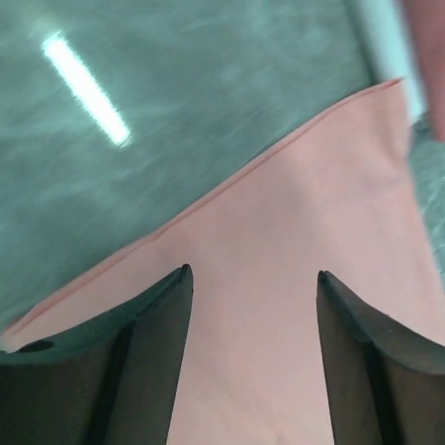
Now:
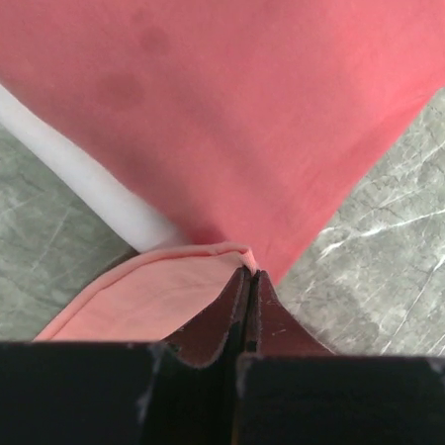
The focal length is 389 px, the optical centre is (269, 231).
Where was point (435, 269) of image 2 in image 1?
out of view
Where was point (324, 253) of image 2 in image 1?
out of view
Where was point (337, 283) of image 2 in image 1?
out of view
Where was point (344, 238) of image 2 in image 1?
out of view
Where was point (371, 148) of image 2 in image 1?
out of view
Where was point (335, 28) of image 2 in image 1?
out of view
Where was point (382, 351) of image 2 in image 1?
out of view
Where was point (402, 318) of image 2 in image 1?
out of view
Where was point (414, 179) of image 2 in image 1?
out of view
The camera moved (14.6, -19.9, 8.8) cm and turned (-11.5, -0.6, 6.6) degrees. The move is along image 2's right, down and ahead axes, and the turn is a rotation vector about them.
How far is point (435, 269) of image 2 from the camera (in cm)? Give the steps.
Same point in image 1: out of view, so can't triangulate
Depth ≈ 36.7 cm
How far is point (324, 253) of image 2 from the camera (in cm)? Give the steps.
Same point in image 1: out of view, so can't triangulate
Depth ≈ 28.7 cm
